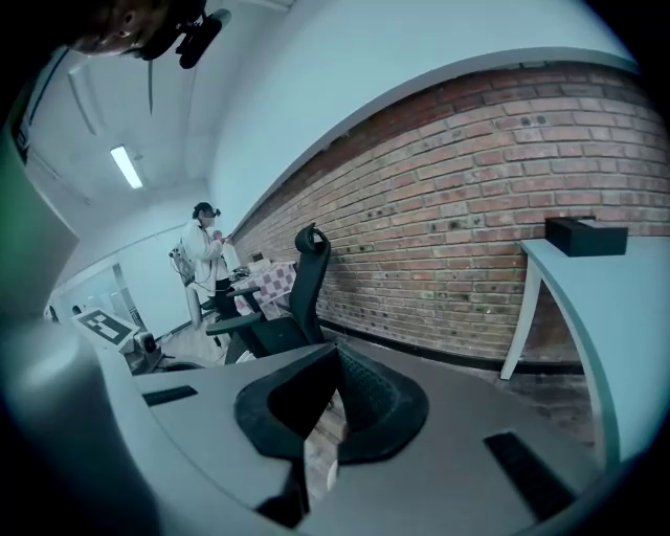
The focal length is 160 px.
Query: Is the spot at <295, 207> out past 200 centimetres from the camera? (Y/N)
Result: N.
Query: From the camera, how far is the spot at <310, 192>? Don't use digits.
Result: One hundred five centimetres.
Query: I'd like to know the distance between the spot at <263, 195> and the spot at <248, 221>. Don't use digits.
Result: Ninety-nine centimetres.
